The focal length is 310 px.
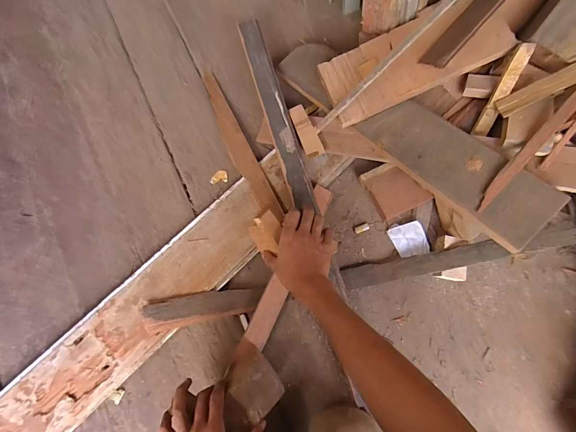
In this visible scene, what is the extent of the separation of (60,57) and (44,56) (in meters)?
0.04

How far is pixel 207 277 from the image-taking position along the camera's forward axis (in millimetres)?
556

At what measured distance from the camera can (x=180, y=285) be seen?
0.55m

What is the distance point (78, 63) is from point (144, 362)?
0.66 m

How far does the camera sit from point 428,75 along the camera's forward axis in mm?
513

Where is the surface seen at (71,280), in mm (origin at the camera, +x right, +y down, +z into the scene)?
(-404, 121, 569)

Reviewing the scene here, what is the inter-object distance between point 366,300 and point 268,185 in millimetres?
283

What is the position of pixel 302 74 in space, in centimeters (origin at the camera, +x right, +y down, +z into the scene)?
(3.1, -29.1, 62.6)

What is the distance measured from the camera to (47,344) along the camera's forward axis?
54.3cm

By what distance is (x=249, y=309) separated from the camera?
554 millimetres

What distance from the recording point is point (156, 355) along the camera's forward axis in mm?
539

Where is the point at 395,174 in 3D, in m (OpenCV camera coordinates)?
(0.208, -0.080, 0.587)

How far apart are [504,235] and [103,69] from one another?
0.84 metres

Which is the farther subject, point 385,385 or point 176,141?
point 176,141

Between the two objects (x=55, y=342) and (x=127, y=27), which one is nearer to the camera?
(x=55, y=342)

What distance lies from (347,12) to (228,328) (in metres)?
0.71

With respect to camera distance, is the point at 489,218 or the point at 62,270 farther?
the point at 62,270

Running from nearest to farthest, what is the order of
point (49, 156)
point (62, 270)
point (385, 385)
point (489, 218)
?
1. point (385, 385)
2. point (489, 218)
3. point (62, 270)
4. point (49, 156)

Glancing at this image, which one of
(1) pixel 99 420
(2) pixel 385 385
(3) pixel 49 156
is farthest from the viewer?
(3) pixel 49 156

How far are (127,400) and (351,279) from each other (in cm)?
44.3

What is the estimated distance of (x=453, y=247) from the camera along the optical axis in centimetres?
55.5

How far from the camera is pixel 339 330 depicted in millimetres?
384

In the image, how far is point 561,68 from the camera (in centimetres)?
48.4
